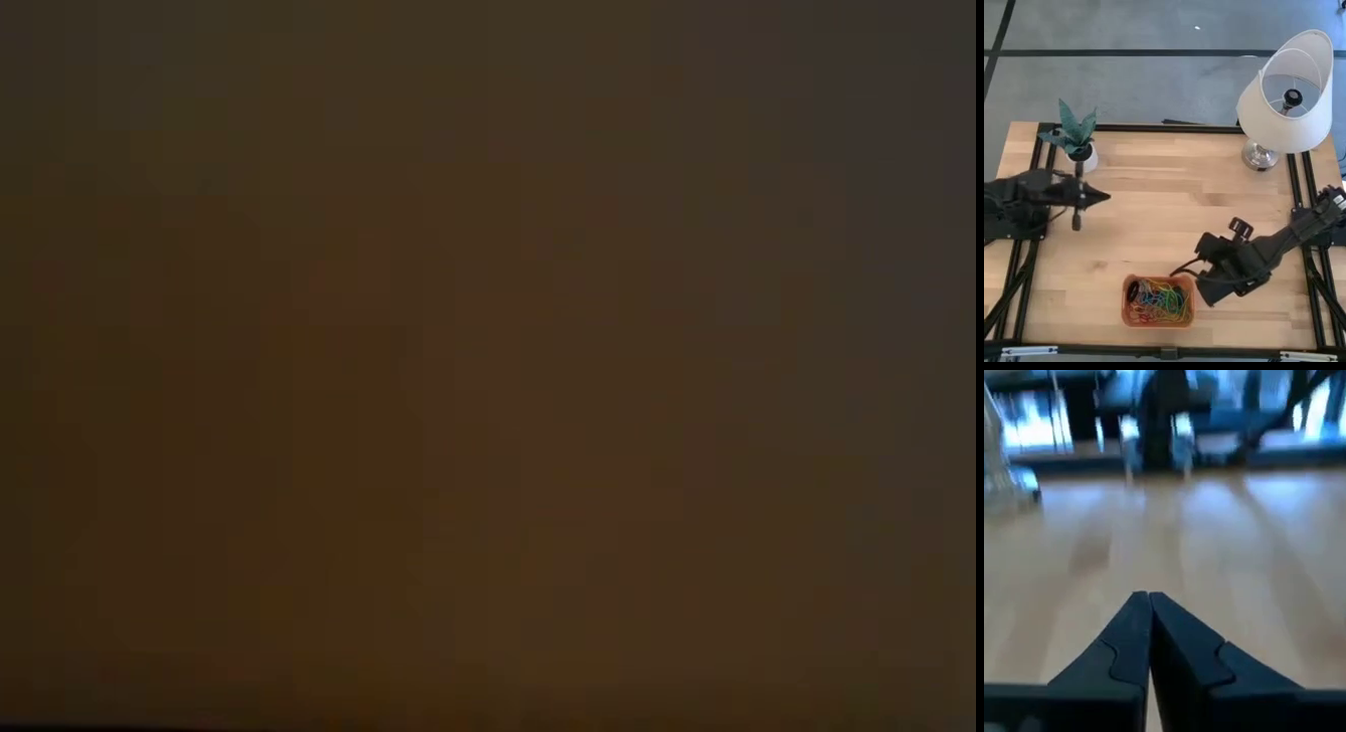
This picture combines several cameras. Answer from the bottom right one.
### Find the depth of the spot at pixel 1299,641. In cm, please. No need to be exact. Leave out the unit.
37

### distance from camera to the spot at pixel 1232,479, in cm? No need to be exact. Leave out the unit.
69

### Judging by depth only, is the spot at pixel 1297,589 nearer to the viewer than the spot at pixel 1180,507?
Yes

### How far into the scene is the spot at pixel 1136,670, counting from the camera, in cm? No need to be exact. Leave out the unit.
6

### Check if the spot at pixel 1090,622 is closer to camera than the spot at pixel 1076,559.
Yes

### how far apart the spot at pixel 1299,641 and the spot at pixel 1136,670
In cm, please. No need to be exact. Leave out the unit.
34

